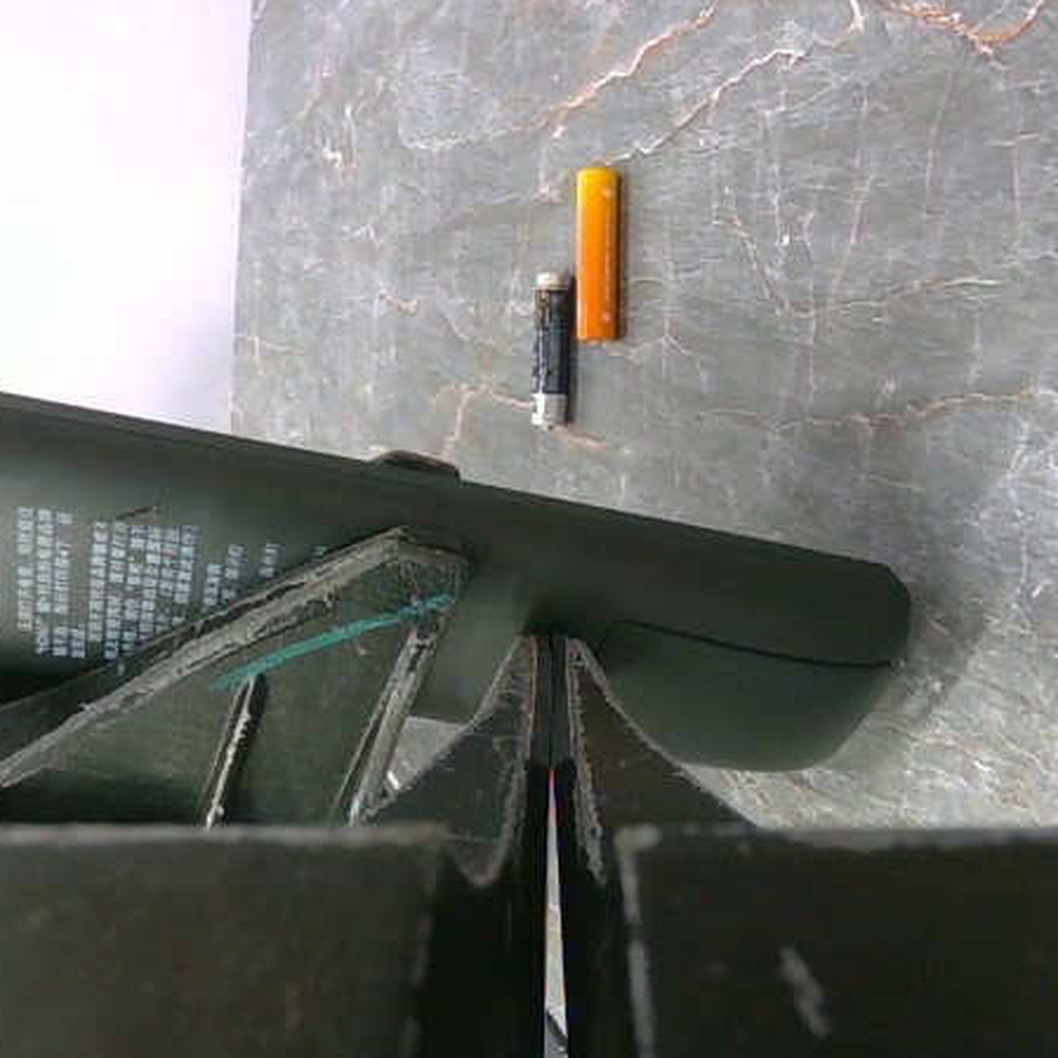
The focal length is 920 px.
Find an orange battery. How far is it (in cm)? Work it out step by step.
Pixel: (597, 180)
Edge pixels: (598, 166), (598, 340)
Size in pixels = 340 − 166 = 174 px
True size ≈ 4.3 cm
Depth = focal length × true size ÷ size in pixels = 920 × 4.3 ÷ 174 = 22.7 cm
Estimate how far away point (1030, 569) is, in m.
0.16
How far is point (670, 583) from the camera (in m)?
0.15
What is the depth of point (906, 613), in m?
0.17
